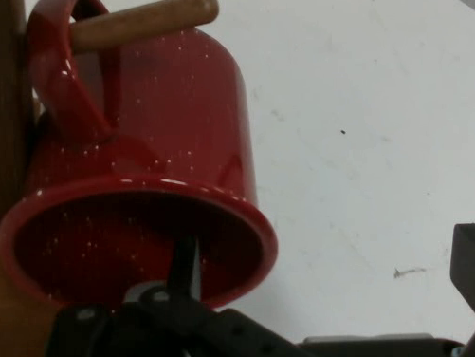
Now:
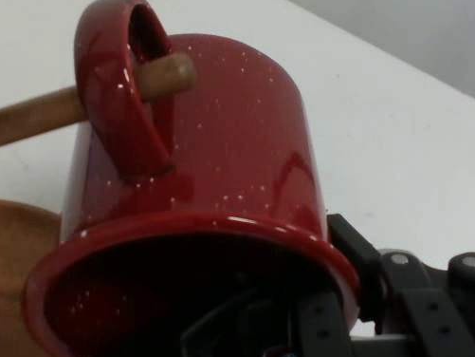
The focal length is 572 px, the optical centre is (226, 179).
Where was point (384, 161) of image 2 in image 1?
[407, 90]
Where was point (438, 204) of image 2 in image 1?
[454, 135]
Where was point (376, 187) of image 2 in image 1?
[396, 114]
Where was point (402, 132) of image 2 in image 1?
[430, 61]
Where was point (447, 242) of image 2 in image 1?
[456, 171]
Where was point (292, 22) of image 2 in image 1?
out of view
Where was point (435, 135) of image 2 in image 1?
[463, 66]
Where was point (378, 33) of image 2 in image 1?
out of view
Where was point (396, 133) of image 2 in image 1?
[424, 62]
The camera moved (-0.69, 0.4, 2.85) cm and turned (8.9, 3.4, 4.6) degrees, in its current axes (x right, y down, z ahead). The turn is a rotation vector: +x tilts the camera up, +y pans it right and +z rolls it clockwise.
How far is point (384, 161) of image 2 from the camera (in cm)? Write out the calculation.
In image 1: (407, 90)
Lens distortion: small
With the camera's turn undone = (407, 90) rotated by (-8.9, -3.4, -4.6) degrees = (364, 168)
Parallax in x = 364 - 384 = -20 px
Pixels from centre = 364 - 226 = 138 px
Depth = (focal length * move right - pixels from centre * move ahead) / parallax = (572 * (-0.69) - 138 * 2.85) / (-20) = (-394.68 - 393.3) / (-20) = -787.98 / (-20) = 39.4 cm
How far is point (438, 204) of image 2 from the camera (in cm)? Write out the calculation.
In image 1: (454, 135)
Lens distortion: small
With the camera's turn undone = (454, 135) rotated by (-8.9, -3.4, -4.6) degrees = (414, 208)
Parallax in x = 414 - 438 = -24 px
Pixels from centre = 414 - 226 = 188 px
Depth = (focal length * move right - pixels from centre * move ahead) / parallax = (572 * (-0.69) - 188 * 2.85) / (-24) = (-394.68 - 535.8) / (-24) = -930.48 / (-24) = 38.8 cm
